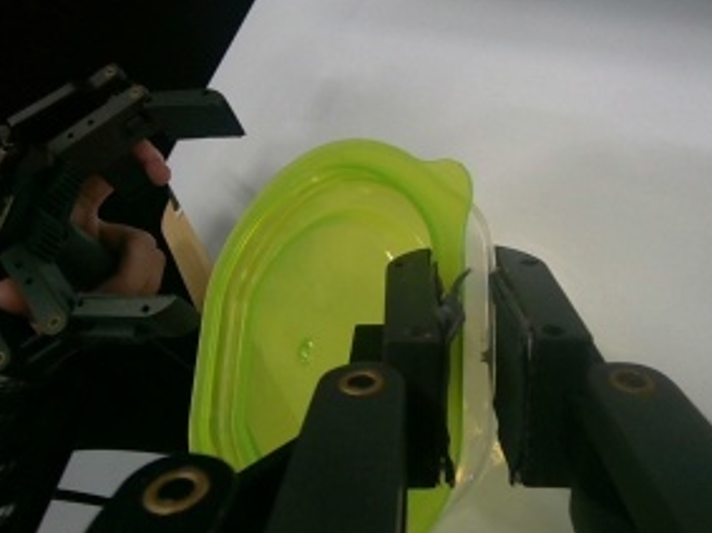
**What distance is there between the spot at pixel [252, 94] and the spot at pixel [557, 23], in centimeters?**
roughly 25.0cm

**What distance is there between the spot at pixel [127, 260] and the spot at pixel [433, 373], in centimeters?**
roughly 25.1cm

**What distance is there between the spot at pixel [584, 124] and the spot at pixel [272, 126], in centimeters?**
roughly 22.3cm

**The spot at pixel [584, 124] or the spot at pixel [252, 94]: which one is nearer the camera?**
the spot at pixel [584, 124]

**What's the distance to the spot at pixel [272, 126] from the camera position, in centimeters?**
roughly 34.9cm

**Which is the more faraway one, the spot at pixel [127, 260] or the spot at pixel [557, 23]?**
the spot at pixel [127, 260]

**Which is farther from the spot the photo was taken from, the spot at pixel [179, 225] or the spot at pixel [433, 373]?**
the spot at pixel [179, 225]

